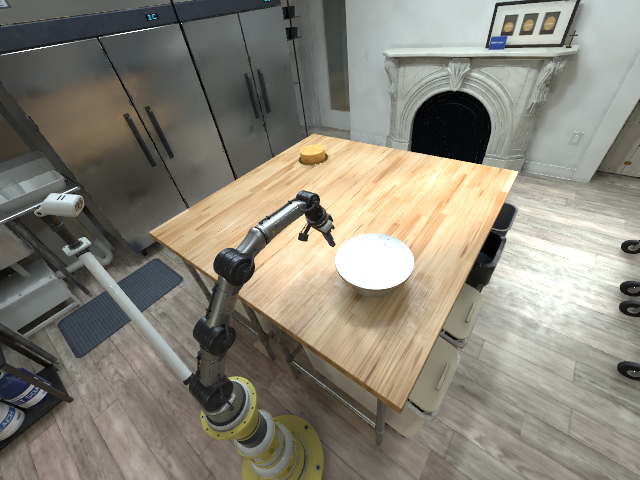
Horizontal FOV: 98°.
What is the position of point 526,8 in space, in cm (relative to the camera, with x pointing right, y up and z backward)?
(178.2, 199.7, -239.0)

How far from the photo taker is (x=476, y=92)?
9.410 ft

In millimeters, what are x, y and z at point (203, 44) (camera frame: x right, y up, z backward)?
(-1051, 1764, -2499)

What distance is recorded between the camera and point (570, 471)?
130.1 cm

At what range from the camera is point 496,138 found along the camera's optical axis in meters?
3.000

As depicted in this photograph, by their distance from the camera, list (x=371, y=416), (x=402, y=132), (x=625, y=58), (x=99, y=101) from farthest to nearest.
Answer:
(x=402, y=132) > (x=625, y=58) > (x=99, y=101) > (x=371, y=416)

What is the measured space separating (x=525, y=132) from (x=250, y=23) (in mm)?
3016

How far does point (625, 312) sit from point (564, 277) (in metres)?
0.370

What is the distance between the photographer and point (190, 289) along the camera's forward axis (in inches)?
95.80

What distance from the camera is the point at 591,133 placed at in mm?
2664

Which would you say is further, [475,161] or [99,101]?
[475,161]

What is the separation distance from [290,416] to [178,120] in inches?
101.68

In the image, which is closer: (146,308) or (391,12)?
(146,308)

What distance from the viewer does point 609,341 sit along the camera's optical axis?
5.611ft

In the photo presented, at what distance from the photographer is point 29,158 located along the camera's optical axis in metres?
2.232

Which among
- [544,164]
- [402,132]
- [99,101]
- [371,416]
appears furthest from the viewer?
[402,132]

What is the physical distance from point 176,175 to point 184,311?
1328mm

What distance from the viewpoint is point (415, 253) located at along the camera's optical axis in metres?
1.223

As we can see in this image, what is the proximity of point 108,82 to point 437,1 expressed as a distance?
3109mm

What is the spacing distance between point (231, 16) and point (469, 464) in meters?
3.781

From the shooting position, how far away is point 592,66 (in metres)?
2.412

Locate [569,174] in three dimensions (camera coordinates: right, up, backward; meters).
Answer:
(2.649, 0.695, -2.941)

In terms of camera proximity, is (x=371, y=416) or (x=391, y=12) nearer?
(x=371, y=416)
